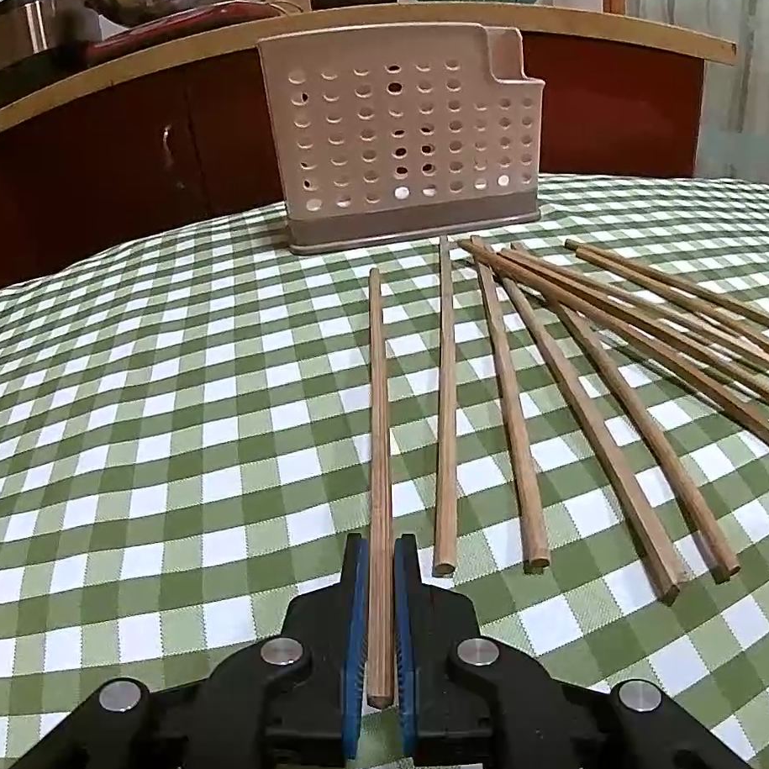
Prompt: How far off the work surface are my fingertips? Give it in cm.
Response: 1.7 cm

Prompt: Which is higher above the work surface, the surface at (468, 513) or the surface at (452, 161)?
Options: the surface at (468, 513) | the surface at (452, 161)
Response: the surface at (452, 161)

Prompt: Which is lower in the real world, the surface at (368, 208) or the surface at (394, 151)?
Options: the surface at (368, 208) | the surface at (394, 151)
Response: the surface at (368, 208)

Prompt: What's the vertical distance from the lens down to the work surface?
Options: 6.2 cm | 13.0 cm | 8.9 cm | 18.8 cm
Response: 13.0 cm

